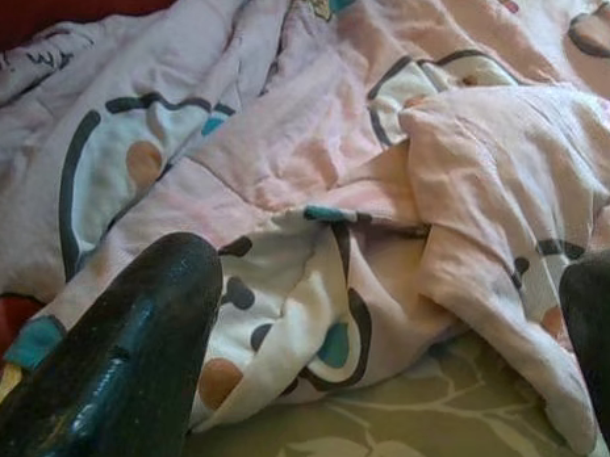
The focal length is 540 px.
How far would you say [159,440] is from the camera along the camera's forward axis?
75mm

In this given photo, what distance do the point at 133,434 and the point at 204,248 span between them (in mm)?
38

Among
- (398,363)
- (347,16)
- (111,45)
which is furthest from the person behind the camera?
(347,16)

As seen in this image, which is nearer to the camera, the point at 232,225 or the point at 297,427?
the point at 297,427

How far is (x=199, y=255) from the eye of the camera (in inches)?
3.73

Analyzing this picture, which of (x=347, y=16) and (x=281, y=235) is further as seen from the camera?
(x=347, y=16)

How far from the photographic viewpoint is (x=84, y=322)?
0.236ft

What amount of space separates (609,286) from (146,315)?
0.070 m

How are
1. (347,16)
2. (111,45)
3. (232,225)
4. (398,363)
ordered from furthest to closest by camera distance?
(347,16)
(111,45)
(232,225)
(398,363)

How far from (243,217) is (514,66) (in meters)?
0.319

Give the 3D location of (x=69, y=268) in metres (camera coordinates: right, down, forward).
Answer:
(-0.132, 0.023, 0.308)

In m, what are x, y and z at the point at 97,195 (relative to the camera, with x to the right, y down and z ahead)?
(-0.122, -0.020, 0.326)

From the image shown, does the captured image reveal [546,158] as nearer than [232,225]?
Yes

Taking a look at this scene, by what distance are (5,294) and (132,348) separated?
0.270 meters

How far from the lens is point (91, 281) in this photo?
11.89 inches

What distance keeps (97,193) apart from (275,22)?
0.261 meters

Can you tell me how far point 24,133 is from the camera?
1.102ft

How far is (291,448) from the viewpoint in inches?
11.24

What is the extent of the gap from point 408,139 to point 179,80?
17.0 cm

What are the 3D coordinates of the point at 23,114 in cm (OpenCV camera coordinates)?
(-17.3, -7.0, 34.3)

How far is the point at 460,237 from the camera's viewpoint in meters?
0.272

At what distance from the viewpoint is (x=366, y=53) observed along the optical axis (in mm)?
515

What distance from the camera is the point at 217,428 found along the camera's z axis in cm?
29.4
